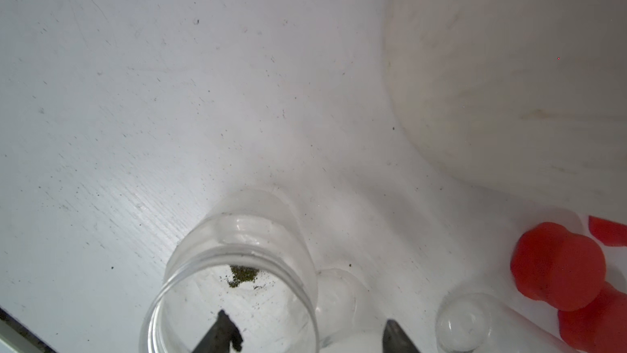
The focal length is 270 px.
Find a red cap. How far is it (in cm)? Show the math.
Pixel: (558, 266)
Opposite edges: (544, 301), (574, 233)
Size in pixels = sqrt((574 - 544)^2 + (301 - 233)^2) = 74 px
True size: about 6.1 cm
Depth = focal length * true size / size in pixels = 270 * 6.1 / 74 = 22.3 cm
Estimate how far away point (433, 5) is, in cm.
14.7
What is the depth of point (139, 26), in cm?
19.3
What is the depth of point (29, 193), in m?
0.195
